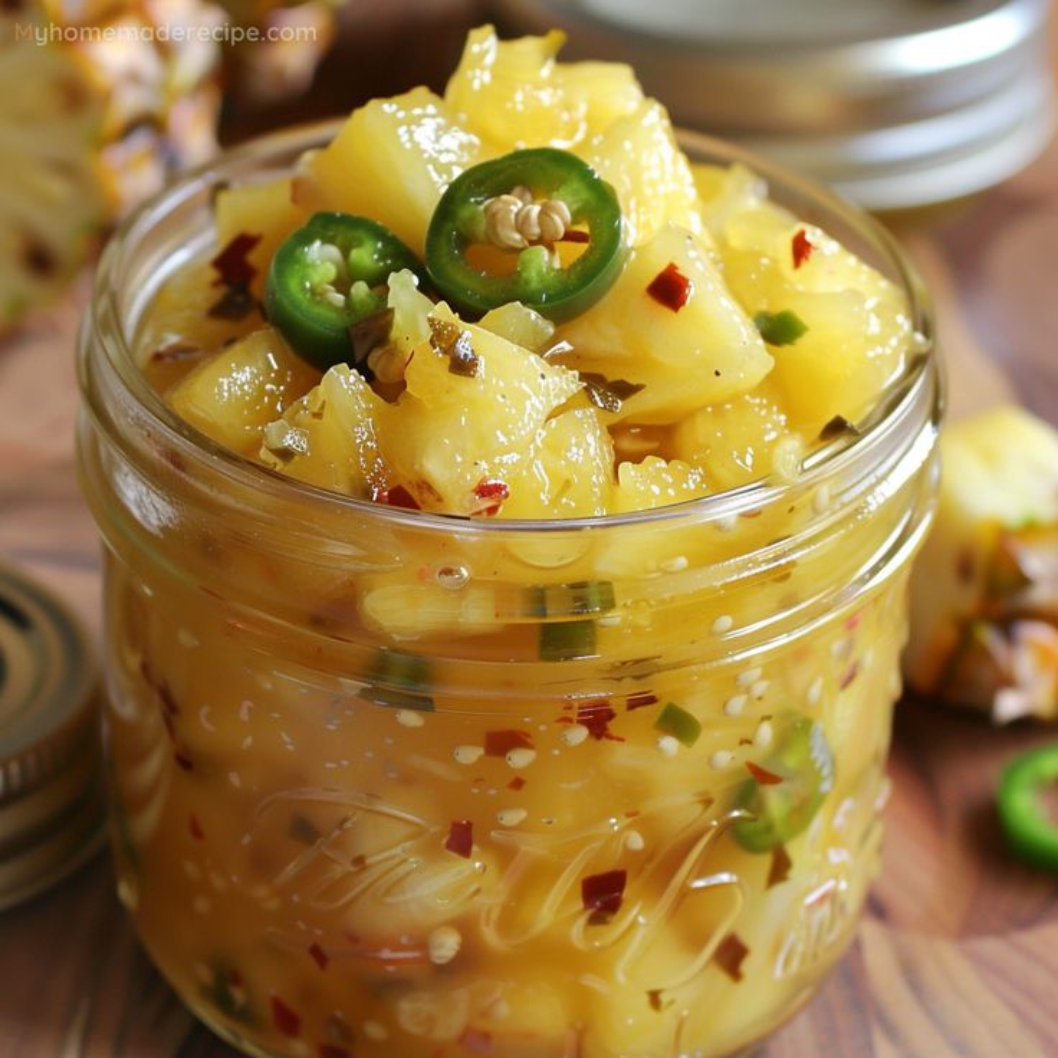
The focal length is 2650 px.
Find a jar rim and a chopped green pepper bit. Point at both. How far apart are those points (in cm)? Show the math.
Jar rim: pixel (712, 506), depth: about 24.9 cm
Chopped green pepper bit: pixel (526, 235), depth: about 25.7 cm
Gap across the image: about 3.2 cm
Depth gap = 25.7 - 24.9 = 0.8 cm
Distance = sqrt(gap across the image^2 + depth gap^2) = sqrt(3.2^2 + 0.8^2) = 3.3 cm
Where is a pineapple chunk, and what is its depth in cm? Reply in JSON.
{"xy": [824, 306], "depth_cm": 26.7}
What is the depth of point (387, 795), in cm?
26.0
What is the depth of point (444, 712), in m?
0.253
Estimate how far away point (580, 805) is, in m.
0.259
